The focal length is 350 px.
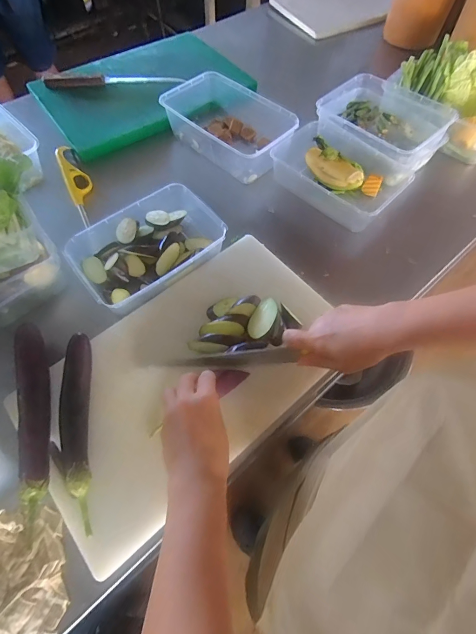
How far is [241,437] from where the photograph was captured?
45.4 cm

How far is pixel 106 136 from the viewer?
2.396 ft

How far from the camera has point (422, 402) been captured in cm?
22.9

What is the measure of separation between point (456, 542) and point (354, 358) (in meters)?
0.234

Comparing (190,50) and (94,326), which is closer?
(94,326)

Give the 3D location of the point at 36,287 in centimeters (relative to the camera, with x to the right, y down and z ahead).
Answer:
(-29.7, -4.5, 50.6)

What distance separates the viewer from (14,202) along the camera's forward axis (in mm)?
427

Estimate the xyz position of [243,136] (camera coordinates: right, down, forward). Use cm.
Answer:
(1.1, -39.1, 74.0)

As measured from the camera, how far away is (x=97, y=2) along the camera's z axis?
6.716 feet

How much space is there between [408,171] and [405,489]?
1.980 ft

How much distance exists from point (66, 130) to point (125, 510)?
2.401 feet

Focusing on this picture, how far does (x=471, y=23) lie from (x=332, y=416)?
112.9cm

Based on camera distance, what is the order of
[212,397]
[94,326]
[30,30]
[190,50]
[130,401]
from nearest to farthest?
[212,397] < [130,401] < [94,326] < [190,50] < [30,30]

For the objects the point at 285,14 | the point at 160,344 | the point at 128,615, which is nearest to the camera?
the point at 160,344

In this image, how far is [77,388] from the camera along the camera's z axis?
0.448m

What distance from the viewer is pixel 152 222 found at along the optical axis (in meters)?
0.564

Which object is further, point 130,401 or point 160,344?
point 160,344

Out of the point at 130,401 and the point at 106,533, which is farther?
the point at 130,401

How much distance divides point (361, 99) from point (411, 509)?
0.821 m

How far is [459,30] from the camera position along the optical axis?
841mm

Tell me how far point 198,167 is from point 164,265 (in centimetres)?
27.6

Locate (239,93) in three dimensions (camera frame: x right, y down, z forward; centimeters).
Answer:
(0.3, -46.9, 71.0)

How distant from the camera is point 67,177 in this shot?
0.639 metres
